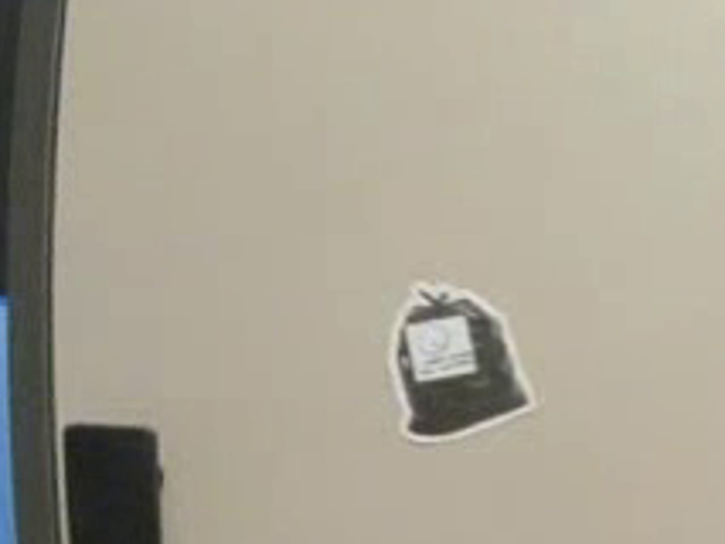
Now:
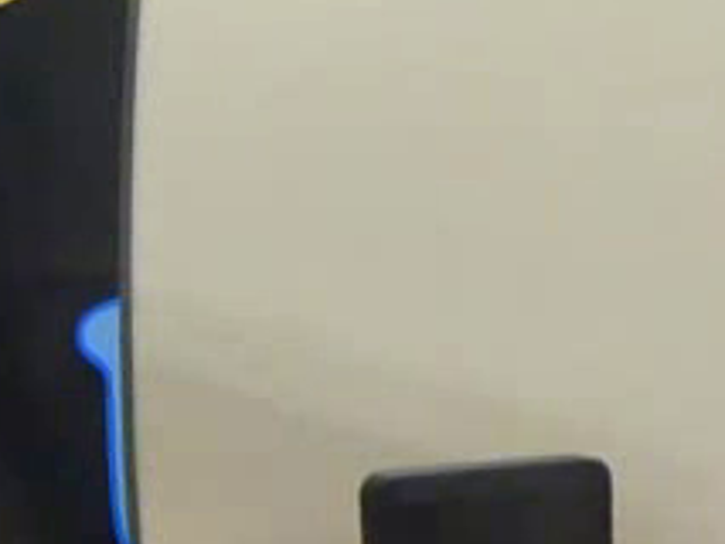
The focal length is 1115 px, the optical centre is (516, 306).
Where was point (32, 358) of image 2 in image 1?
out of view
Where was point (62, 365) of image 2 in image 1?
out of view
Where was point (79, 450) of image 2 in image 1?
out of view
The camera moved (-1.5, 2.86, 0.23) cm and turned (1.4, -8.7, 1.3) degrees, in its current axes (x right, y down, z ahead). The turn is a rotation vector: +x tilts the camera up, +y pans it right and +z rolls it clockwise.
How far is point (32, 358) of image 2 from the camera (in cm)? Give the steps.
Match in image 1: out of view, so can't triangulate
Depth by eye ≈ 82.6 cm
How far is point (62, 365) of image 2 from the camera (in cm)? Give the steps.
Match in image 1: out of view, so can't triangulate
Depth by eye ≈ 82.7 cm
